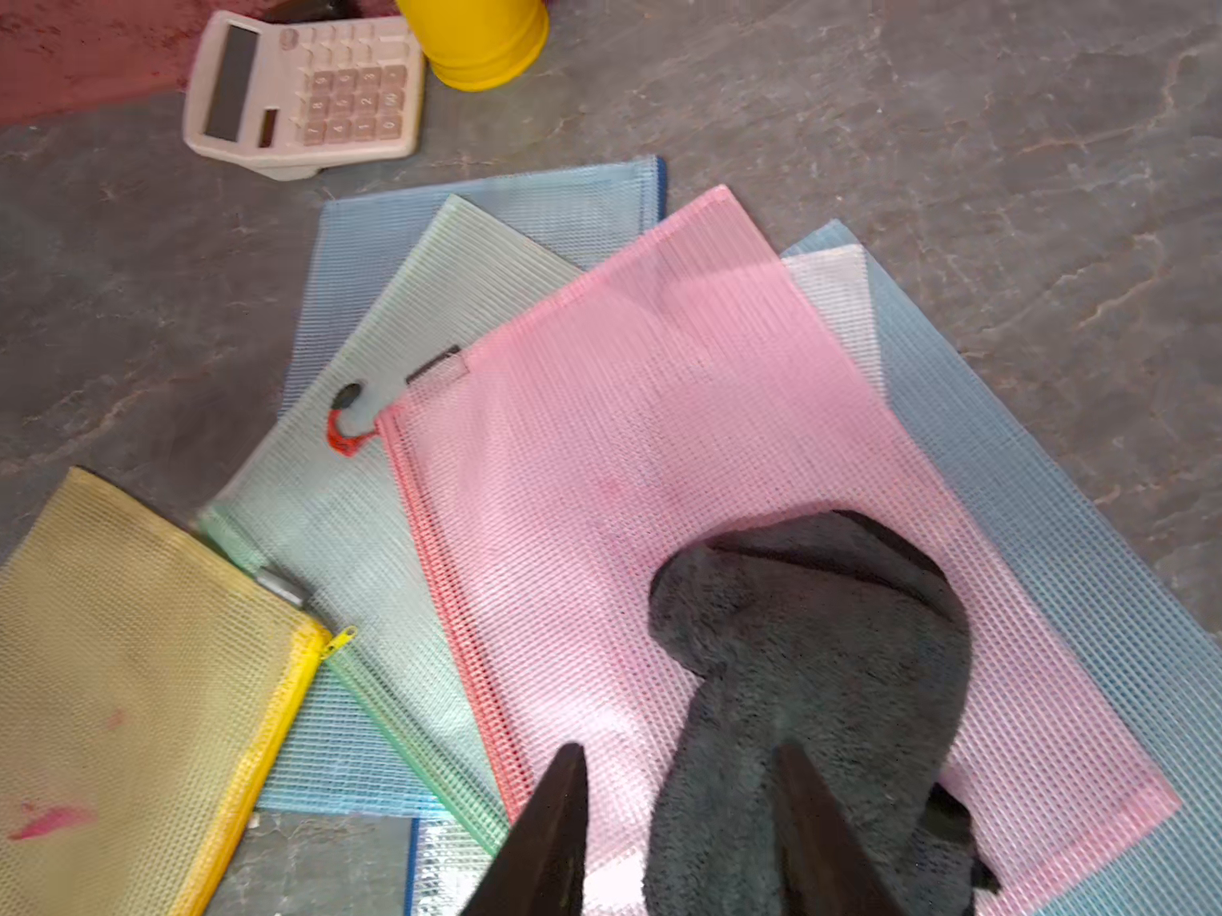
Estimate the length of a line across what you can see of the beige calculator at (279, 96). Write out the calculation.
Real size ~ 15.6 cm
Opposite edges: (185, 95), (422, 99)
Size in the image = sqrt((422 - 185)**2 + (99 - 95)**2) = 237 px
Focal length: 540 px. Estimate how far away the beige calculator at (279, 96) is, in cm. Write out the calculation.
Depth = focal length * real size / size in the image = 540 * 15.6 / 237 = 35.5 cm
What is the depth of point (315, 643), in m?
0.280
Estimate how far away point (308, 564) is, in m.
0.305
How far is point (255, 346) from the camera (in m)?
0.356
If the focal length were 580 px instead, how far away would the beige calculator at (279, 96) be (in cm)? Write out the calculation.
Depth = focal length * real size / size in the image = 580 * 15.6 / 237 = 38.2 cm
